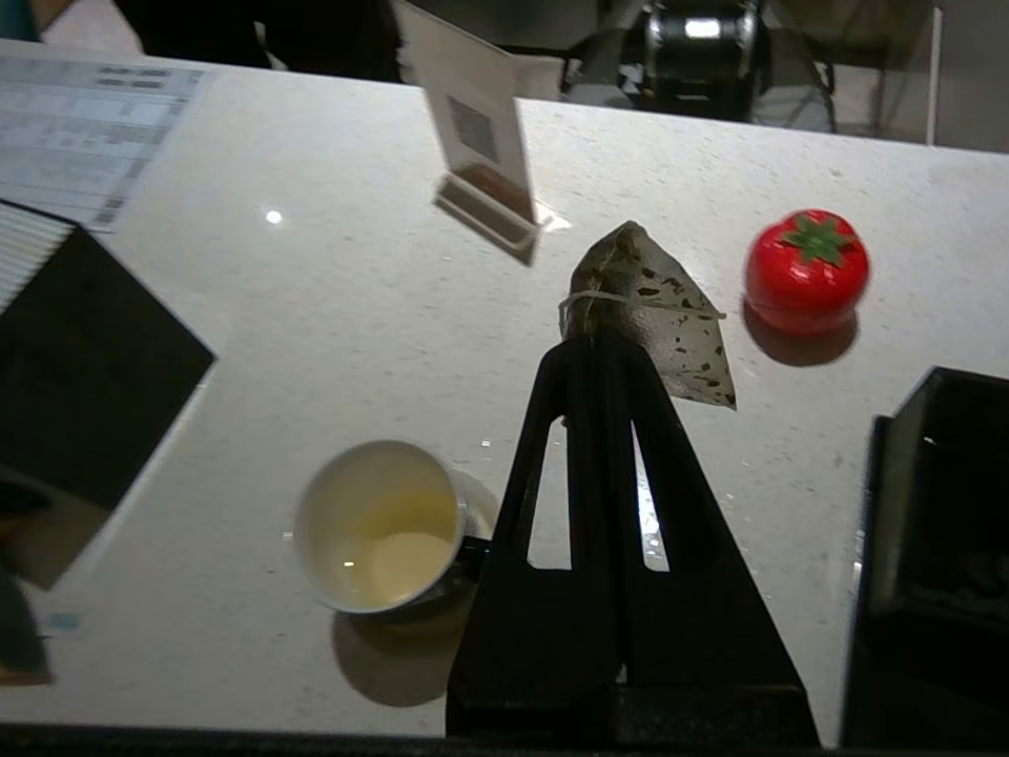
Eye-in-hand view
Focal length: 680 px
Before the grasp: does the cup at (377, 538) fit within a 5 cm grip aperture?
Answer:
No
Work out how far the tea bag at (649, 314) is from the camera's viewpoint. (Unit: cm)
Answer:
14.2
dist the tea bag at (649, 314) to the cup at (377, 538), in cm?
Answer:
27.0
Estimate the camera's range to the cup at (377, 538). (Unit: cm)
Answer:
36.8
